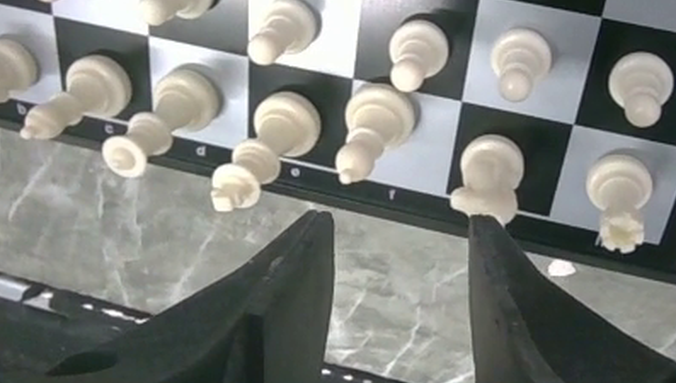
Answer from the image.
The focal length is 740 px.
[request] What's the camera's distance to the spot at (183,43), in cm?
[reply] 22 cm
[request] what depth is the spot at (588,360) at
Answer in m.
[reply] 0.07 m
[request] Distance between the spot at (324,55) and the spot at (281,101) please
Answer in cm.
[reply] 2 cm
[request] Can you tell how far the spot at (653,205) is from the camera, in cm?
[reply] 20 cm
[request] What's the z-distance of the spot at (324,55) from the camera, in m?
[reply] 0.21 m
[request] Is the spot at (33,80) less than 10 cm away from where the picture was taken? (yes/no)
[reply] no
